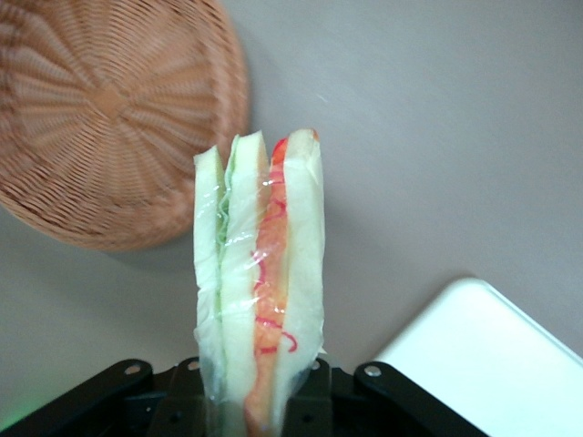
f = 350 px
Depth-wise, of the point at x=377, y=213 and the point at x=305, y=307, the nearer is the point at x=305, y=307.
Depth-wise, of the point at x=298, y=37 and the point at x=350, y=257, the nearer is the point at x=298, y=37.
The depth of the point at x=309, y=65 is 0.353 m.
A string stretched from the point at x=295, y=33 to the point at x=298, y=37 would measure 0.005 m.
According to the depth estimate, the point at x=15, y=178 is 0.362 m from the camera.
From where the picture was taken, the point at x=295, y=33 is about 0.345 m away.
